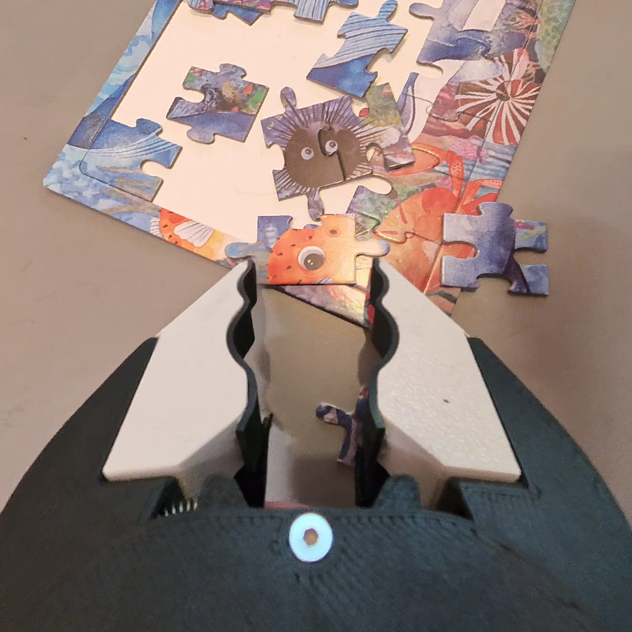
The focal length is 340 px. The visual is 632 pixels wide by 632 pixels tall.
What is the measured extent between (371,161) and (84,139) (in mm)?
155

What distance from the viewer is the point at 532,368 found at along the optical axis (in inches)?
5.83

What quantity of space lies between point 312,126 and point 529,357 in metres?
0.15

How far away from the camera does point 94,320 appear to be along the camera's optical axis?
0.17 m

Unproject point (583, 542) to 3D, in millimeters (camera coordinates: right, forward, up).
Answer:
(40, 54, -34)

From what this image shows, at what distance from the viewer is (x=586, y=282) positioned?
0.496 ft

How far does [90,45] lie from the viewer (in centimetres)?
19.0

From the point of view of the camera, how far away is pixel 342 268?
16.0cm

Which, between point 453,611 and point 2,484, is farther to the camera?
point 2,484

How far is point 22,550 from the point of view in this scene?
0.05m

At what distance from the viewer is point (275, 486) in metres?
0.15

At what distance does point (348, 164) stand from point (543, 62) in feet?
0.36

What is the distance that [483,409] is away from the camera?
0.242ft

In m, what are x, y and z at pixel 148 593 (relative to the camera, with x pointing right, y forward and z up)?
(-0.021, 0.046, -0.035)

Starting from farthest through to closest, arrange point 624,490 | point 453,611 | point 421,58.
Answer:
point 421,58, point 624,490, point 453,611

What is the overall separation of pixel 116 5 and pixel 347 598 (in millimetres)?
292

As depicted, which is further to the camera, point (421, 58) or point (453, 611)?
point (421, 58)
